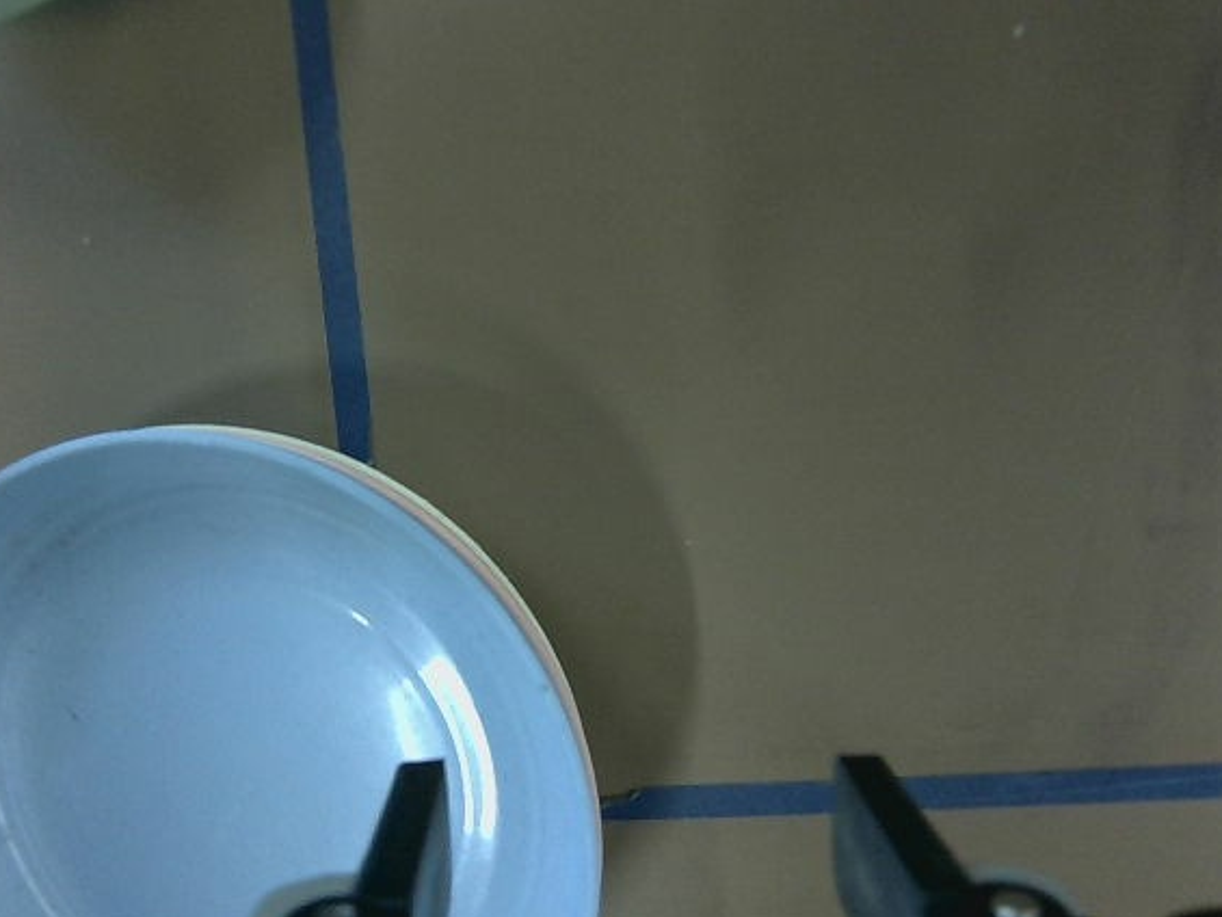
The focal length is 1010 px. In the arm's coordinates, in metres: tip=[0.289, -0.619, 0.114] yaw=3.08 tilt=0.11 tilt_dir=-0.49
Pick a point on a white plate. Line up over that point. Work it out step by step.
White plate: at (167, 652)
Spot straight below the gripper: (651, 626)
Gap right in the image ≈ -0.137 m
Gap up in the image ≈ -0.005 m
Image right, in the arm's axes = (cos(yaw), sin(yaw)) = (cos(3.08), sin(3.08)) = (-0.998, 0.062)
Image up, in the arm's axes = (-sin(yaw), cos(yaw)) = (-0.062, -0.998)
Move = gap right · image right + gap up · image up = -0.137 · (-0.998, 0.062) + (-0.005) · (-0.062, -0.998) = (0.137, -0.004) m
Target = tip + move = (0.289, -0.619) + (0.137, -0.004) = (0.426, -0.623) m
Length of the move = √(0.137² + (-0.004)²) = 0.137 m
Already lined up (within 0.02 m)? 0.137 ≥ 0.02, so no
